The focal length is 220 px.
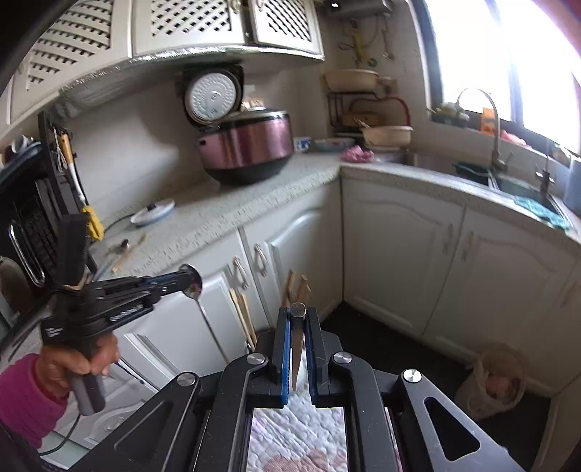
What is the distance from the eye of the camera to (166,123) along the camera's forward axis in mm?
649

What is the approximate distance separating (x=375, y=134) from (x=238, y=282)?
31.81 inches

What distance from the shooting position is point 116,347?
17.9cm

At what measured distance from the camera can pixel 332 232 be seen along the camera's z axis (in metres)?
0.864

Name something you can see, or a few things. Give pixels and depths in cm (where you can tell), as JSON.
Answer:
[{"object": "metal spoon", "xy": [194, 287], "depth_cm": 24.3}, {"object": "quilted cloth", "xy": [301, 436], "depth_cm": 30.7}, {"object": "sink", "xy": [523, 189]}, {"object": "wooden handle", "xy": [297, 345]}, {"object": "pink rice cooker", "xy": [251, 145], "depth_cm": 54.6}, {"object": "small white pot lid", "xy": [153, 212], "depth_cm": 55.9}]

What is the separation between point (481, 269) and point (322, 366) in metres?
0.752

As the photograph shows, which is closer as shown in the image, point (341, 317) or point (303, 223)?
point (303, 223)

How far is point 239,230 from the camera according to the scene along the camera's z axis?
544 mm

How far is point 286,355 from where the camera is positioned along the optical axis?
8.5 centimetres

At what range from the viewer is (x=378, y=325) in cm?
104.1

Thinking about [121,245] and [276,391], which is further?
[121,245]

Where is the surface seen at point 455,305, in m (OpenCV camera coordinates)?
(0.612, 0.180, 0.663)

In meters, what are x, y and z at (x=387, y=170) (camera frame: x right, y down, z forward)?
(0.301, -0.276, 0.626)

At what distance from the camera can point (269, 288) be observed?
70.8 centimetres

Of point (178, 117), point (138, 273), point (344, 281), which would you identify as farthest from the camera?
point (344, 281)

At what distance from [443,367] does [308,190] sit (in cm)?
95.5

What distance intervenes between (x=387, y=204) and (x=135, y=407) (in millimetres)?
1052

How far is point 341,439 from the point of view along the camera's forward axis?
0.953 ft
